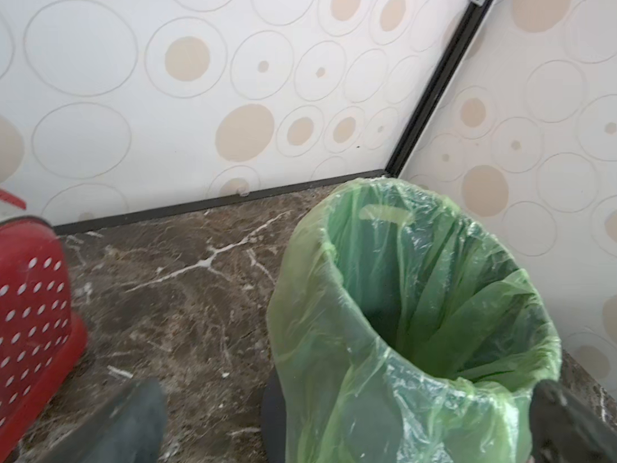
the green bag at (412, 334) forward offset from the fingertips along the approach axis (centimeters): 23.6
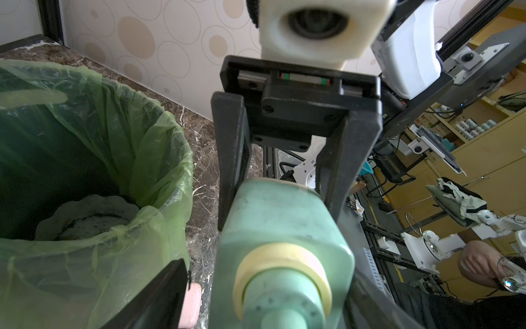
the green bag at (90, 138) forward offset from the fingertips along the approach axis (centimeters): 17.5
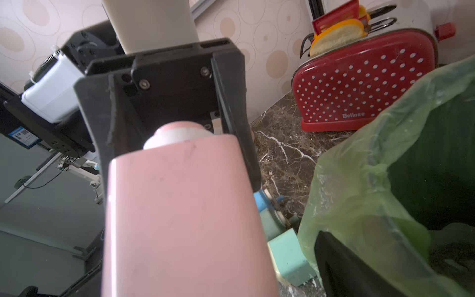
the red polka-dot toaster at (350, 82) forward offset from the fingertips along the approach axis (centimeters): 30.4
